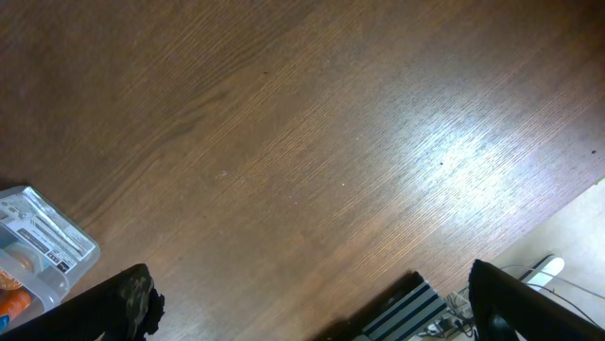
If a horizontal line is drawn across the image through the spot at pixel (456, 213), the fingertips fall below it.
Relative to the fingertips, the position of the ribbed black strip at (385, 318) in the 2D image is lower.
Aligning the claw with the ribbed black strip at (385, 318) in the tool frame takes 109 millimetres right and 268 millimetres down.
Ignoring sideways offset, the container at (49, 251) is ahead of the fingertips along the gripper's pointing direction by 158 millimetres.
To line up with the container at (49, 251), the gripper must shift left.
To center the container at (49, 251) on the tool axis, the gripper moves 240 millimetres left and 121 millimetres down.
